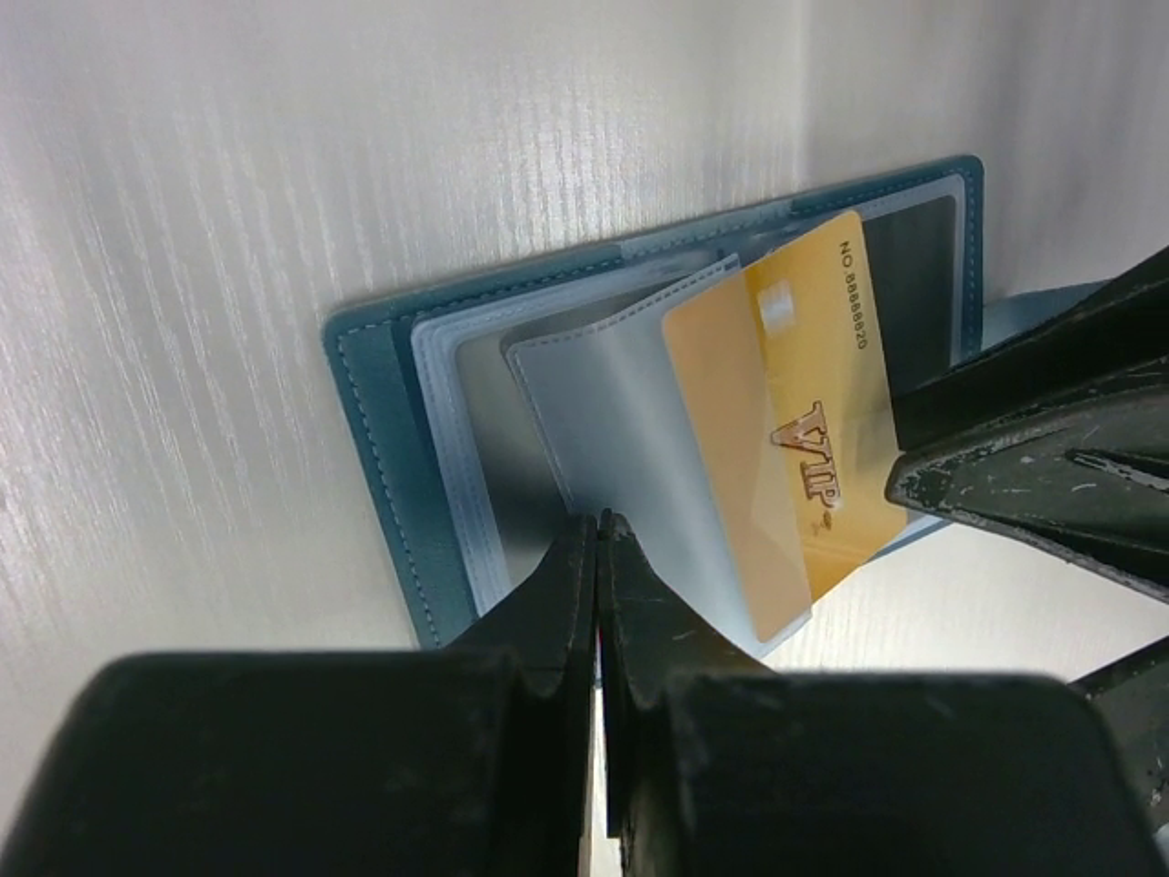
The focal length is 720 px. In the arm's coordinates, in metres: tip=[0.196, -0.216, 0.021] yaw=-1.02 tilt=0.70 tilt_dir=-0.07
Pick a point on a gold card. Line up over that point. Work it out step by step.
Gold card: at (810, 291)
Going straight down, the gripper lands at: (577, 512)
Offset right in the image ≈ 0.051 m
Offset up in the image ≈ 0.046 m
Image right, in the arm's axes = (cos(yaw), sin(yaw)) = (cos(-1.02), sin(-1.02)) = (0.523, -0.852)
Image up, in the arm's axes = (-sin(yaw), cos(yaw)) = (0.852, 0.523)
Move = offset right × image right + offset up × image up = 0.051 × (0.523, -0.852) + 0.046 × (0.852, 0.523) = (0.066, -0.019) m
New position = tip + move = (0.196, -0.216) + (0.066, -0.019) = (0.262, -0.235) m
Length of the move = √(0.066² + (-0.019)²) = 0.069 m
Lined up before the move (within 0.02 m)? 0.069 ≥ 0.02, so no
